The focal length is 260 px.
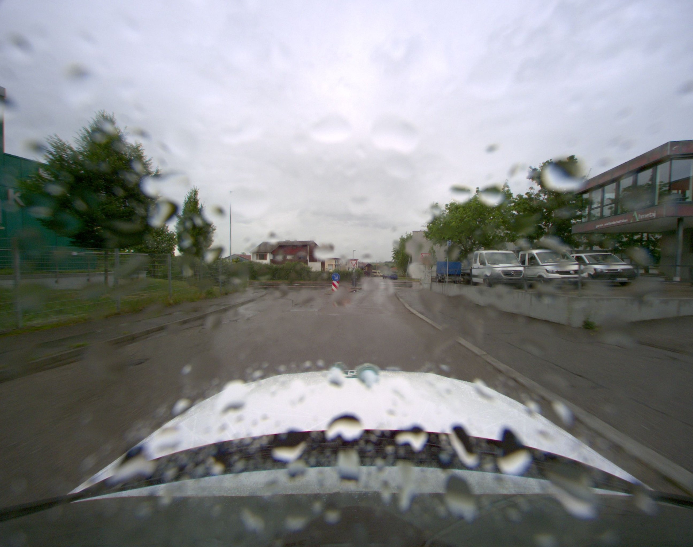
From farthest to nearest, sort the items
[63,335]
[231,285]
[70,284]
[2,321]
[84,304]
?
[231,285], [70,284], [84,304], [2,321], [63,335]

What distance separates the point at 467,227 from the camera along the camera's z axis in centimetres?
2001

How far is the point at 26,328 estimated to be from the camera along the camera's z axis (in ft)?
19.9

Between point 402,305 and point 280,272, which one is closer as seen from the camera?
point 402,305

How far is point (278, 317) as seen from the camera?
9.10 m

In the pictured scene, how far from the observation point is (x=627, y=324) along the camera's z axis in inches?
244

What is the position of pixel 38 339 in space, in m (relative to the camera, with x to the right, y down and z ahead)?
(-6.70, 1.42, 5.54)

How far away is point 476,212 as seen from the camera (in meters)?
21.3

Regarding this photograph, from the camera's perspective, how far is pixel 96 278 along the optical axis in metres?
12.9

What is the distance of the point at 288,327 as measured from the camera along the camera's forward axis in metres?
7.34

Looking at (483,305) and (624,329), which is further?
(483,305)

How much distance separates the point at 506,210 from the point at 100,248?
24.3 metres

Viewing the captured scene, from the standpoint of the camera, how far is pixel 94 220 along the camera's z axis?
1009 centimetres

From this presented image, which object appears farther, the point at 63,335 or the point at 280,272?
the point at 280,272

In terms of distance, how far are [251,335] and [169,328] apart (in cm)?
261

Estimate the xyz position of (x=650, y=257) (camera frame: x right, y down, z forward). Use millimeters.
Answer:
(28613, -1385, 24782)

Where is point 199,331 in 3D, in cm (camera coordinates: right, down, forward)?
(-402, 156, 685)

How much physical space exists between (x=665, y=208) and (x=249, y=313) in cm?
2053

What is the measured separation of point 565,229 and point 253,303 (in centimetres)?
2621

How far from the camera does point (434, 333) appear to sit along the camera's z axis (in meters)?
6.41

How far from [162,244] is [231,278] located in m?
14.1

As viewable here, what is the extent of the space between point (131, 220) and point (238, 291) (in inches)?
357

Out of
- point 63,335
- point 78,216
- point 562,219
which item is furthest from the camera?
point 562,219
